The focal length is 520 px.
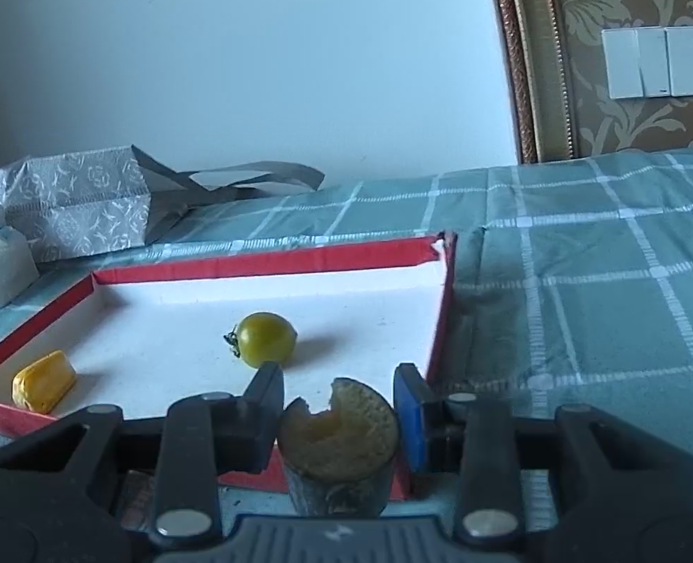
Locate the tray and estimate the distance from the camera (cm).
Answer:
(272, 260), 38.7 cm

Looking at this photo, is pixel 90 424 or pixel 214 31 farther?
pixel 214 31

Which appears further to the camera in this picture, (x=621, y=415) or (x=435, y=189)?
(x=435, y=189)

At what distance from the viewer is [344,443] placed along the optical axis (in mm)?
122

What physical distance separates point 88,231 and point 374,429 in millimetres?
551

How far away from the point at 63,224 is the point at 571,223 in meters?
0.558

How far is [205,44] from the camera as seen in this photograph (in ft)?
2.466

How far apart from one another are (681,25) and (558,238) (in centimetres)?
41.1

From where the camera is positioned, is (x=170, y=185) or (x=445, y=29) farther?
(x=445, y=29)

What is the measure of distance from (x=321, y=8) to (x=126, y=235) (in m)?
0.429

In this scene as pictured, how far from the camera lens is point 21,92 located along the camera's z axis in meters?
0.865

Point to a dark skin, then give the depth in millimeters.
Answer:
(339, 432), 124 millimeters

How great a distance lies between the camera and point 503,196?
0.490 meters

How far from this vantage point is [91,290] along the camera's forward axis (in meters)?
0.434

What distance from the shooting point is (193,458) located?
2.88 inches

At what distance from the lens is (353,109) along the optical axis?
0.748 m

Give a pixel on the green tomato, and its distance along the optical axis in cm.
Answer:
(265, 337), 29.4 cm

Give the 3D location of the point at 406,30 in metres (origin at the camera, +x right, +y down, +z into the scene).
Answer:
(0.087, -0.354, 0.678)

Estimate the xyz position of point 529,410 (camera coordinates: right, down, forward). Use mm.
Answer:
(87, 62, 232)

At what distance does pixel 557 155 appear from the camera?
619mm
